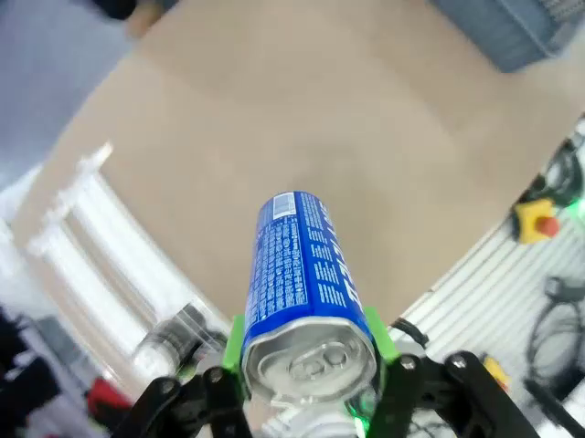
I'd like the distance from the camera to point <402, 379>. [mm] 93 mm.
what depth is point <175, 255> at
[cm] 46.1 cm.
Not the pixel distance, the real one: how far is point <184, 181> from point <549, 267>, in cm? 74.0 cm.
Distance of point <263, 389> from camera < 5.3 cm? No.
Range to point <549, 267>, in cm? 57.8 cm.
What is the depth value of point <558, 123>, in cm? 40.6 cm.
